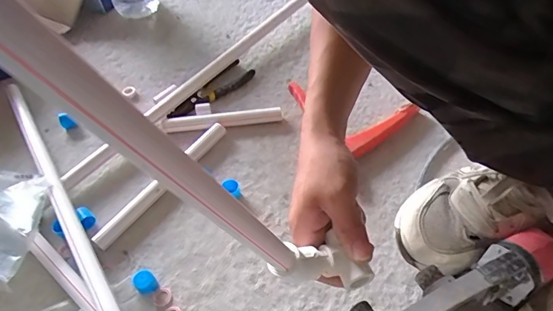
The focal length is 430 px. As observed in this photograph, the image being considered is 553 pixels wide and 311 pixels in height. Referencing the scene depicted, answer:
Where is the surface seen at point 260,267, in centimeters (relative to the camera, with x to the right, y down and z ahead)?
(-1.8, 13.0, 50.6)

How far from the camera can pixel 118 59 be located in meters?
0.785

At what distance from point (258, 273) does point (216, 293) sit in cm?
5.2

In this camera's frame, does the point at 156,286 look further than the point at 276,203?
No

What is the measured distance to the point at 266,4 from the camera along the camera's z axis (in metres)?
0.859

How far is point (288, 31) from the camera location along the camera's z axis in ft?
2.627

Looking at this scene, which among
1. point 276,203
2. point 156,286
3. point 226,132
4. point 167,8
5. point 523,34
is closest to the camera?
point 523,34

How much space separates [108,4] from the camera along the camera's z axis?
0.883 m

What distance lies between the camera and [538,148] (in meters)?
0.377

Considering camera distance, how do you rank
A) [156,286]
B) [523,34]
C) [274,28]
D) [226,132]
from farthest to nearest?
1. [274,28]
2. [226,132]
3. [156,286]
4. [523,34]

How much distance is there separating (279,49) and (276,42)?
2.3 centimetres

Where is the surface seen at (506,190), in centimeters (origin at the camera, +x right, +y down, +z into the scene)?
(23.6, 3.6, 44.6)

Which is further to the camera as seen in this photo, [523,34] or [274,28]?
[274,28]

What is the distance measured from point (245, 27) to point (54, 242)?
490 mm

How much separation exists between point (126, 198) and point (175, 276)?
5.42 inches

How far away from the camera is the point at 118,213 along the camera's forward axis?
0.542 m

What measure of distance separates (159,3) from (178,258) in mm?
573

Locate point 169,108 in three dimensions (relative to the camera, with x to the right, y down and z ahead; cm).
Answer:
(-16.1, -7.1, 65.6)

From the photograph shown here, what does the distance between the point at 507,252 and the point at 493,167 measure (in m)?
0.082

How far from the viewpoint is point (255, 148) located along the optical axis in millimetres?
621

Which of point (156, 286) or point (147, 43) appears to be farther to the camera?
point (147, 43)

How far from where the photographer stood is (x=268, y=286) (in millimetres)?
490

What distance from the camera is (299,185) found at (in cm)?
40.4
